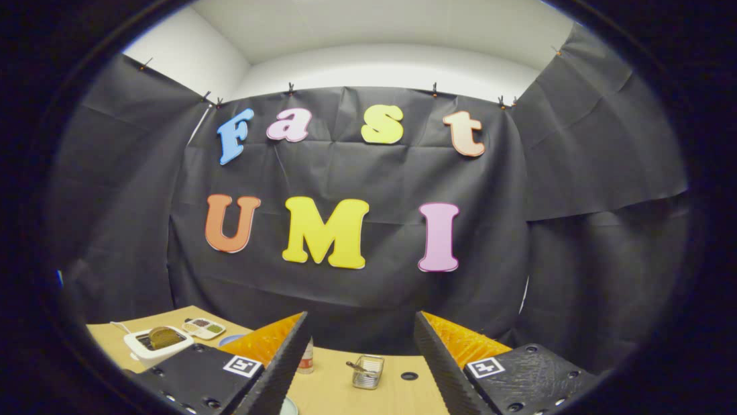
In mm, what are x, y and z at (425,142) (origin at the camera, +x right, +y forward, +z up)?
(259, 925, 345)

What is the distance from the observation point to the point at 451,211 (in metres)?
0.835

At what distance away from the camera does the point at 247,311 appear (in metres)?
0.800

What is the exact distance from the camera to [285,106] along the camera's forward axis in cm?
104.1

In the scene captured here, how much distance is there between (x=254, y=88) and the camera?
1.243 meters

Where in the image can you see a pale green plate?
(286,413)

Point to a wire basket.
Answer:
(372,370)

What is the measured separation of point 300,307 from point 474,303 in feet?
2.442

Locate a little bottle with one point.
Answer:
(306, 360)

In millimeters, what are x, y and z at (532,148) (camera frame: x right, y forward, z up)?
(753, 745, 325)

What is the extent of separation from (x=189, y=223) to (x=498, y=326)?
1.628 m

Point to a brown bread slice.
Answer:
[163,337]

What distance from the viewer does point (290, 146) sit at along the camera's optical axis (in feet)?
3.185

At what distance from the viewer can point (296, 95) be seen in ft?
3.446

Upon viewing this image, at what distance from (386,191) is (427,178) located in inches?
7.33

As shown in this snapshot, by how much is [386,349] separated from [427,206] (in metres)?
0.739

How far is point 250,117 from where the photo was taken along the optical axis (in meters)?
1.026

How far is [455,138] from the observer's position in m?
0.902

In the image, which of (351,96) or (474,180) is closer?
(474,180)

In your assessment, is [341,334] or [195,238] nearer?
[341,334]

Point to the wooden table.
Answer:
[334, 402]

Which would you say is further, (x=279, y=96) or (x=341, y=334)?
(x=279, y=96)
